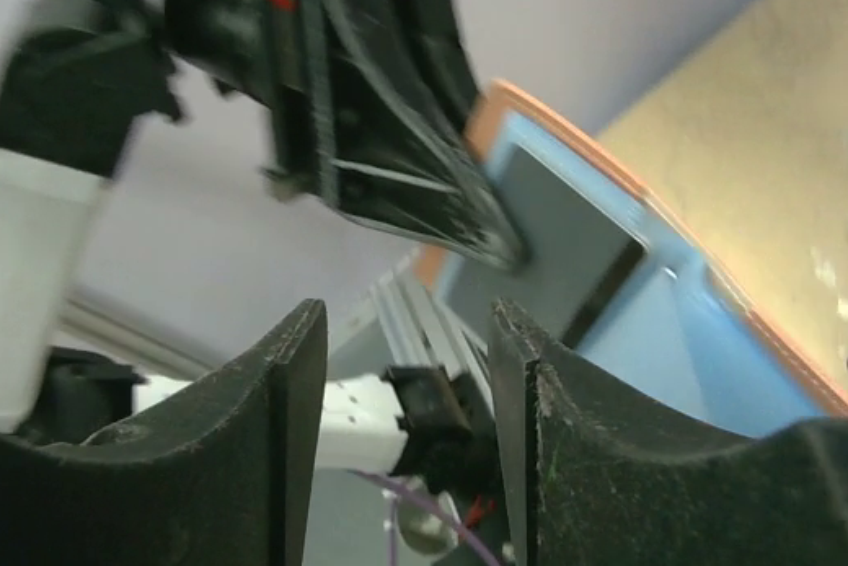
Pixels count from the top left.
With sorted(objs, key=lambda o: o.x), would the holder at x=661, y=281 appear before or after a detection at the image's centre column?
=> After
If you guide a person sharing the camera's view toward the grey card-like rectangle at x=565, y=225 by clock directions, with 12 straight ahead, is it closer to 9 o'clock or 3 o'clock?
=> 3 o'clock
